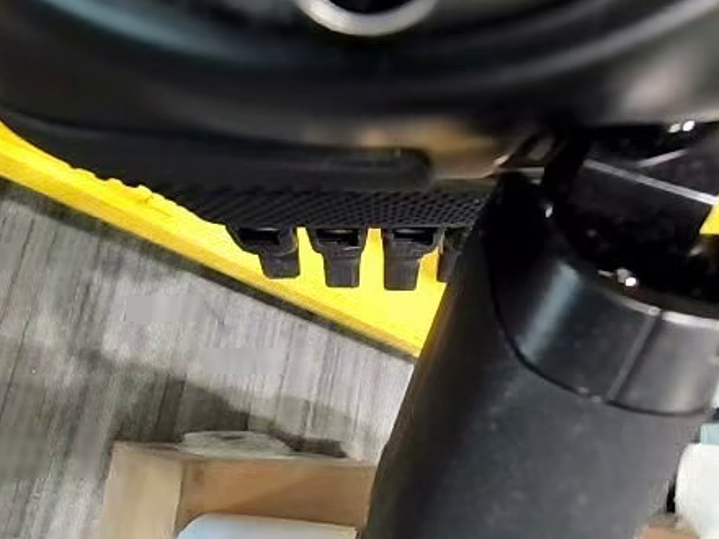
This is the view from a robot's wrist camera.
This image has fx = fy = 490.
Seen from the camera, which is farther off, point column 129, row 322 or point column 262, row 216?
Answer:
Point column 129, row 322.
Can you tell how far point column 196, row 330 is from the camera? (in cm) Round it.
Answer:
67 centimeters.
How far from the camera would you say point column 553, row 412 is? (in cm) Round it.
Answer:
7 centimeters.
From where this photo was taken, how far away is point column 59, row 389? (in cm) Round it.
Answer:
56 centimeters.
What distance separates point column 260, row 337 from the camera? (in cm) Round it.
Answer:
74 centimeters.
